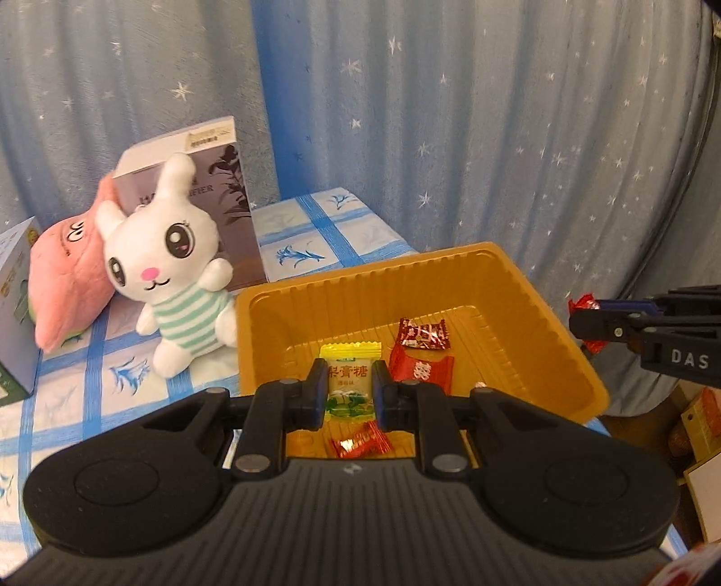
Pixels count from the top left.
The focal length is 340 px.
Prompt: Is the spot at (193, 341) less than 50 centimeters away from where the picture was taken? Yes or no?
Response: Yes

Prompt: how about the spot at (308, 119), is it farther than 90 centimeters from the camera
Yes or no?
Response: No

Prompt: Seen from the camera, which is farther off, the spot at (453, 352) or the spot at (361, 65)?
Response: The spot at (361, 65)

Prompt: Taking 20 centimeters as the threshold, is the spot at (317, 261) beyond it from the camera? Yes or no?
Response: Yes

